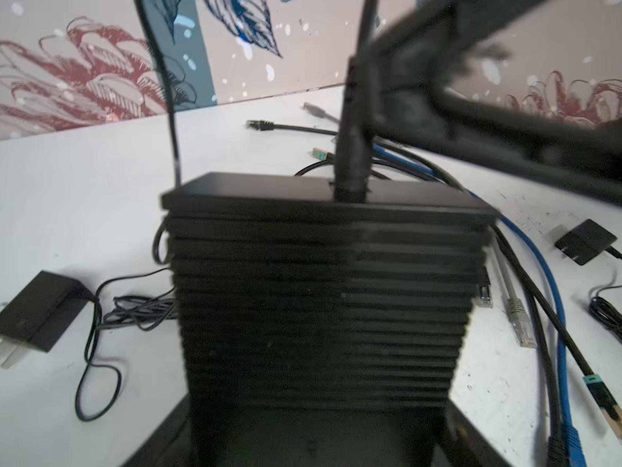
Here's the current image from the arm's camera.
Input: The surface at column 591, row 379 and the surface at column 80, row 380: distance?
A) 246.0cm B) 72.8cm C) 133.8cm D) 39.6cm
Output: D) 39.6cm
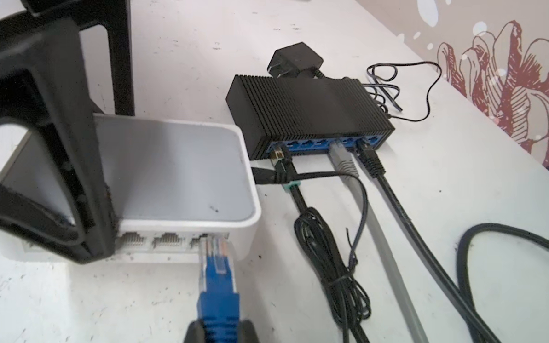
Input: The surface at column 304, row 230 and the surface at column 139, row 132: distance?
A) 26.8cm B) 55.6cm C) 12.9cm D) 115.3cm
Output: C) 12.9cm
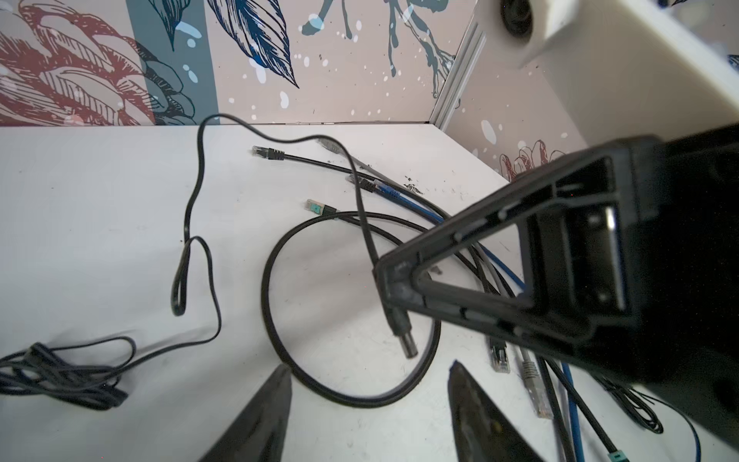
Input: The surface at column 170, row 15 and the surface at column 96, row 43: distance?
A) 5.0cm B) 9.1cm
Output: B) 9.1cm
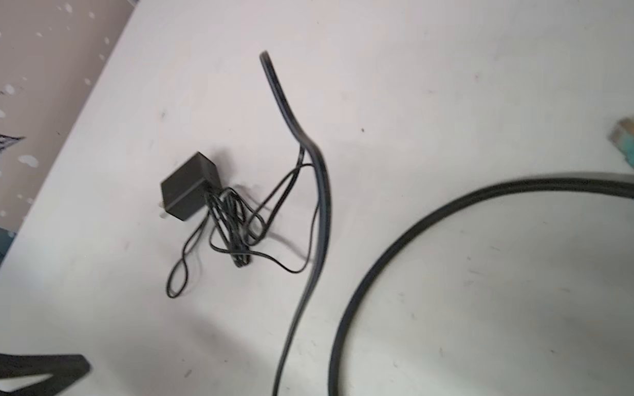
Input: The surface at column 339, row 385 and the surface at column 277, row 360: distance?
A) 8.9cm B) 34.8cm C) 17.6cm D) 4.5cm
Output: D) 4.5cm
